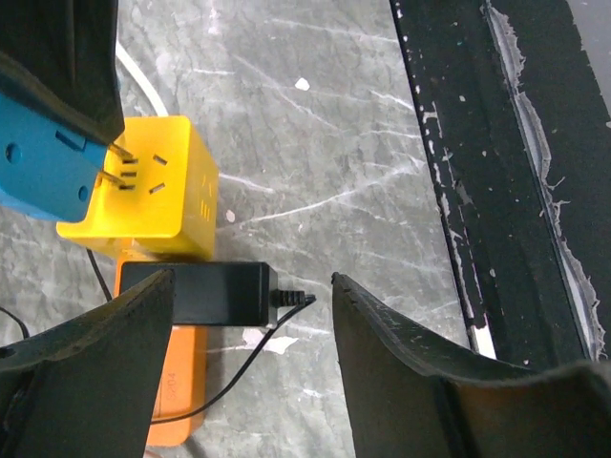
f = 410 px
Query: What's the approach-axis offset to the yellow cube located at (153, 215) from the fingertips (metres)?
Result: 0.039
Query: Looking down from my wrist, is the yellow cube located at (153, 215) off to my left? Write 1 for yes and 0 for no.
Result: 1
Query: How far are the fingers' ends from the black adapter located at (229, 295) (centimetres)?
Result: 4.2
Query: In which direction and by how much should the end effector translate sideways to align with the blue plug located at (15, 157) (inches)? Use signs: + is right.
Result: -2.7
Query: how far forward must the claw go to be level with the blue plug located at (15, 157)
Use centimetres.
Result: 1.2
